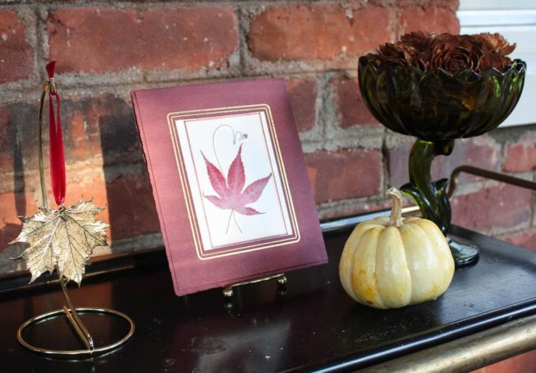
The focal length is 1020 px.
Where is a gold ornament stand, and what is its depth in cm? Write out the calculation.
Location: (71, 307)
Edge pixels: (45, 84), (80, 356)
Apparent span = √((80 − 45)² + (356 − 84)²) = 274 px
Actual span ≈ 23.2 cm
Depth = focal length × actual span / apparent span = 1020 × 23.2 / 274 = 86.4 cm
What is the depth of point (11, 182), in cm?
100.8
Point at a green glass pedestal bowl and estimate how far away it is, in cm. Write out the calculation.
Location: (438, 121)
Edge pixels: (433, 70), (457, 264)
Apparent span = √((457 − 433)² + (264 − 70)²) = 195 px
Actual span ≈ 18.8 cm
Depth = focal length × actual span / apparent span = 1020 × 18.8 / 195 = 98.3 cm
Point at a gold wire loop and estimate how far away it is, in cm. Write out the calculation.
Location: (78, 352)
Edge pixels: (16, 337), (133, 330)
Apparent span = √((133 − 16)² + (337 − 330)²) = 117 px
Actual span ≈ 9.7 cm
Depth = focal length × actual span / apparent span = 1020 × 9.7 / 117 = 84.6 cm
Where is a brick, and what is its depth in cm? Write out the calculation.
Location: (141, 38)
Edge pixels: (50, 39), (237, 36)
Apparent span = √((237 − 50)² + (39 − 36)²) = 187 px
Actual span ≈ 19.4 cm
Depth = focal length × actual span / apparent span = 1020 × 19.4 / 187 = 105.8 cm
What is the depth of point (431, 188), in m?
1.046
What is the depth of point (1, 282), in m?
0.963
